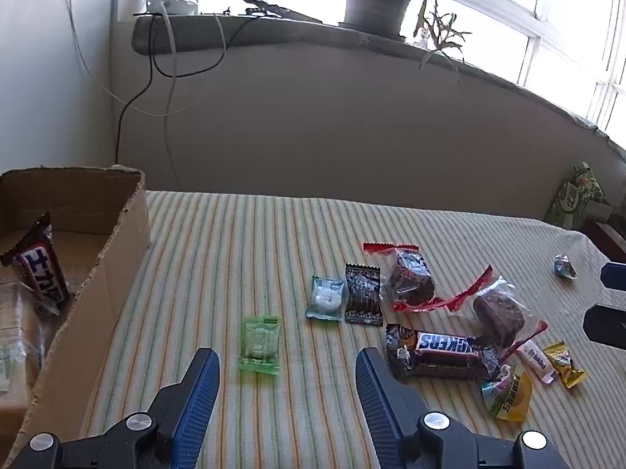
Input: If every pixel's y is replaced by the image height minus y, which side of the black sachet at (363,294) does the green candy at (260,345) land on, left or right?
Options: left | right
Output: left
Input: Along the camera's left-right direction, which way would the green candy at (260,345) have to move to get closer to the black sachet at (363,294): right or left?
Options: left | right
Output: right
